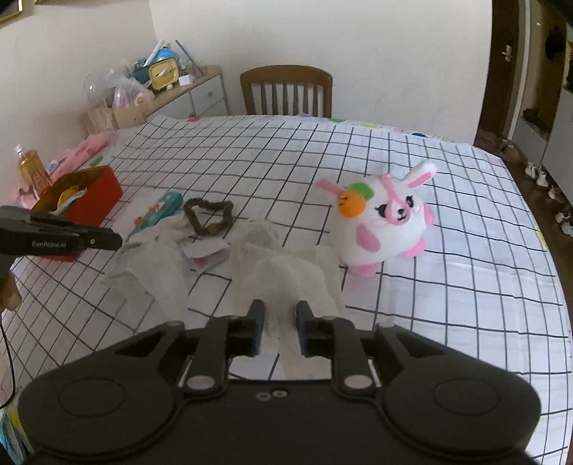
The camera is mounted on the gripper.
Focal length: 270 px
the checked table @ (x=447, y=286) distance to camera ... 24 centimeters.
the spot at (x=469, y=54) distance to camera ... 71 centimeters.
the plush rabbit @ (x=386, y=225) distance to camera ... 22 centimeters.
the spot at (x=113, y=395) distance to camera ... 4 centimeters.
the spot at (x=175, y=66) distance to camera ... 95 centimeters.
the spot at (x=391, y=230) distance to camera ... 23 centimeters.
